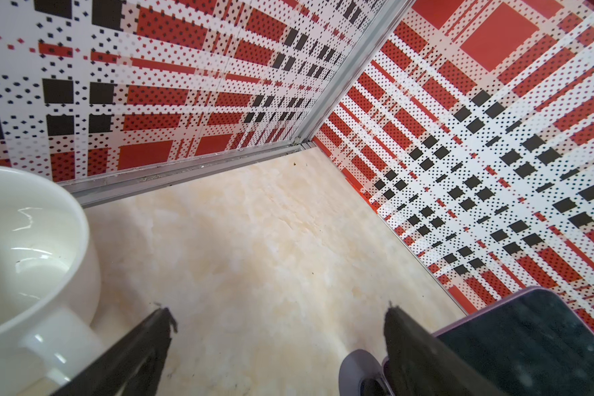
By how much, and which way, is the white mug at (21,255) off to the side of the gripper?
Answer:
Left 165 millimetres
By how much, and which way, is the purple-edged phone at (542,335) off to the side of the gripper?
Answer:
Right 200 millimetres
Find the gripper-frame vertical offset from the pointing axis to the purple-edged phone at (542,335).
Answer:
Down 78 millimetres
How far is the white mug at (21,255) in front of your fingers, counting only the direction they point?
Answer:
55 millimetres
